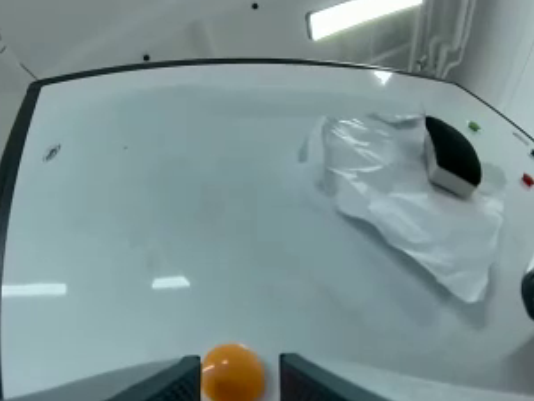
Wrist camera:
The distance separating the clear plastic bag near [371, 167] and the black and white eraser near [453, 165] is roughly 0.102 metres.
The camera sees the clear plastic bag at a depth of 0.236 metres.
